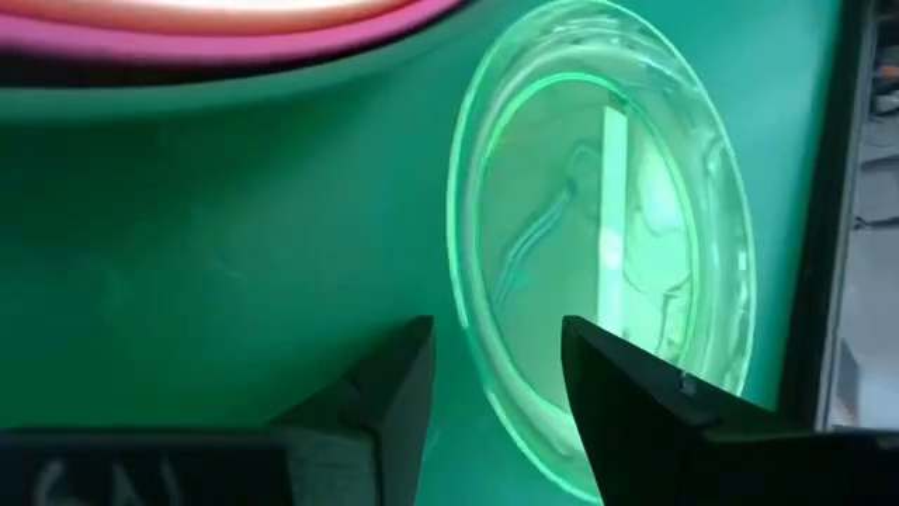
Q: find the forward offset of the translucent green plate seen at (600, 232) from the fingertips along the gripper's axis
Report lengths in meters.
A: That'd be 0.052 meters.
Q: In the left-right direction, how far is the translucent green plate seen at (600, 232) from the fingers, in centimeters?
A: It comes to 3.9 centimeters right.
